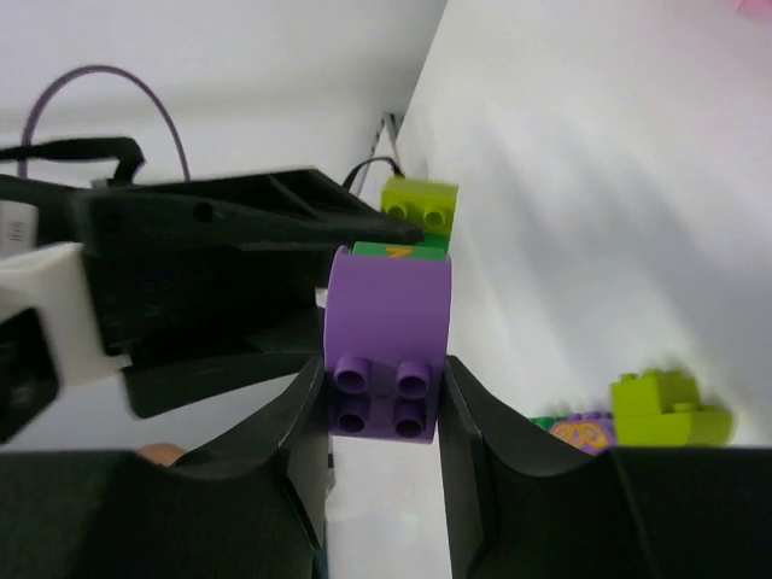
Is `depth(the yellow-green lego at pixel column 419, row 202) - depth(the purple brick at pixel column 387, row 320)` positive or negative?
Positive
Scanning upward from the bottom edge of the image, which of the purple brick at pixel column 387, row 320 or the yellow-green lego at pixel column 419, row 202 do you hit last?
The yellow-green lego
